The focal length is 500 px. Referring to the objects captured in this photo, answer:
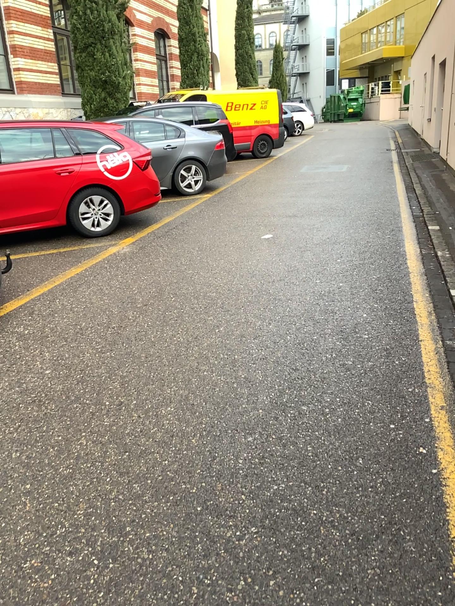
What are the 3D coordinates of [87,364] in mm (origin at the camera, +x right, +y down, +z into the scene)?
(-889, 438, 3230)

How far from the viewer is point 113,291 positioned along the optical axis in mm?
4535

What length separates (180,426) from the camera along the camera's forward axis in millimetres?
2559

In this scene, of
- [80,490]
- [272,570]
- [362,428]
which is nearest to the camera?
[272,570]

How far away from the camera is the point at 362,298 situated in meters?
4.06

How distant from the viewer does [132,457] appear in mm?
2342

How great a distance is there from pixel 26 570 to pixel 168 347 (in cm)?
177

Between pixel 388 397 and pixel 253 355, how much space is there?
90 centimetres

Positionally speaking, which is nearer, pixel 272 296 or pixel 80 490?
pixel 80 490

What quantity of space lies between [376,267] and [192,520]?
333cm

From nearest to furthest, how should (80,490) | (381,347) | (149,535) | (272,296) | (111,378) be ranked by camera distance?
(149,535) < (80,490) < (111,378) < (381,347) < (272,296)

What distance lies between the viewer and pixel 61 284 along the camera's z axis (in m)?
4.76

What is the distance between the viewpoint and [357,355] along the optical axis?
3199mm

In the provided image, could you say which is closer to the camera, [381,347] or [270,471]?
[270,471]

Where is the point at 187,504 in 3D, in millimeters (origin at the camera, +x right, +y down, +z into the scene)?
(-160, 848, 2053)

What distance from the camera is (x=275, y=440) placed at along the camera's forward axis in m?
2.43

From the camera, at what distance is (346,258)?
197 inches

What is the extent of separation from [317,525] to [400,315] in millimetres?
2186

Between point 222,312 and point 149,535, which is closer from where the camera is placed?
point 149,535

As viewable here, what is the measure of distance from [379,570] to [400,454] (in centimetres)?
65

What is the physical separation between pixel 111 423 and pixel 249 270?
2.58 meters

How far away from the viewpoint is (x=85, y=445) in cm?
243

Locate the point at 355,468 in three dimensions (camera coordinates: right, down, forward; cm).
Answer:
(57, 76, 221)
